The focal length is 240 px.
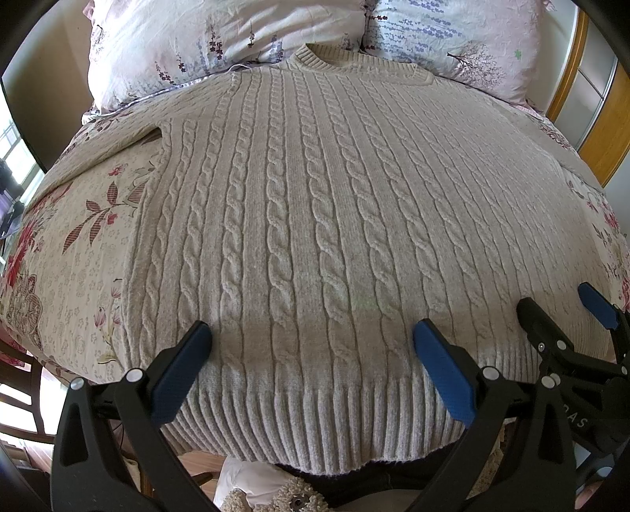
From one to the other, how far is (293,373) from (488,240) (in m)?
0.14

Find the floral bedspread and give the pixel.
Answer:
[79,256]

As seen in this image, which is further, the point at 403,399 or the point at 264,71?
the point at 264,71

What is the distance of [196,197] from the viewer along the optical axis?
5.82 inches

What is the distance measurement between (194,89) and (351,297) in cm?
34.2

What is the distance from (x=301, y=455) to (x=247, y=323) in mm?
70

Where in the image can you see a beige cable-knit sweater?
[315,221]

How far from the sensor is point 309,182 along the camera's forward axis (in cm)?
15.3

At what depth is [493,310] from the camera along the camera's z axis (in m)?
0.11

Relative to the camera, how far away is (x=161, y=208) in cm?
14.4

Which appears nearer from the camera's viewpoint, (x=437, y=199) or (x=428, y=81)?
(x=437, y=199)

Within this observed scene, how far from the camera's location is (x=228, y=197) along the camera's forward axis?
0.15 metres

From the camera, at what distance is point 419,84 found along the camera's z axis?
0.27 m

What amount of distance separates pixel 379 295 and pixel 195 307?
0.09 metres

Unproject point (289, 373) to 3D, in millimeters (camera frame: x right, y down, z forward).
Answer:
(-11, 52, 99)

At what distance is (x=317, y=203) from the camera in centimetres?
14.4

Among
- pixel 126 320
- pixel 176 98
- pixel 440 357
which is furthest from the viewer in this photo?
pixel 176 98

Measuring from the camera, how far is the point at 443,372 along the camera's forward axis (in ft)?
0.25

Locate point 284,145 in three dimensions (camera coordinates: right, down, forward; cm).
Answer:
(-2.3, -8.8, 17.5)
